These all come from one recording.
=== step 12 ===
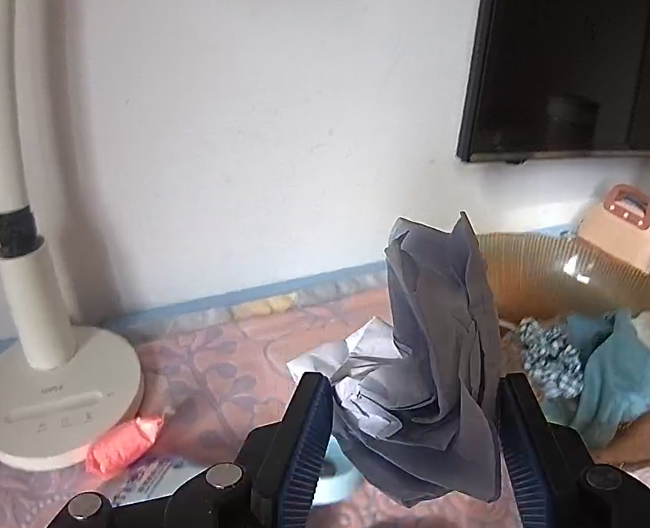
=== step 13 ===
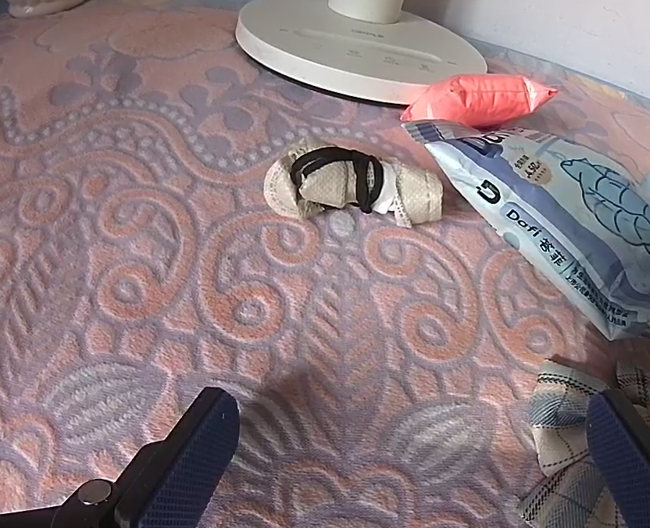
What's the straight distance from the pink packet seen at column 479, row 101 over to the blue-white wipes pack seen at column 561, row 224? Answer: 7.5 centimetres
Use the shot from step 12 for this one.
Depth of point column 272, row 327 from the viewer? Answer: 41.8 centimetres
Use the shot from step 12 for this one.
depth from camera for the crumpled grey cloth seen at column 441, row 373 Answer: 10.0 centimetres
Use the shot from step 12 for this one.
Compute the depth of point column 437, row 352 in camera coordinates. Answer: 9.9 centimetres
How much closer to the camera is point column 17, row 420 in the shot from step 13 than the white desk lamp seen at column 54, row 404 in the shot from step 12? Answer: 19.8 centimetres
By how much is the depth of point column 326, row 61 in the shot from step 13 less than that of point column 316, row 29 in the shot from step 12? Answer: 15.5 centimetres
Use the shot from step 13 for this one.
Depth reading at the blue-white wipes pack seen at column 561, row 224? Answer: 14.7 centimetres
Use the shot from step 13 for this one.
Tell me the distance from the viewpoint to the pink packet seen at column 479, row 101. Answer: 19.2 centimetres
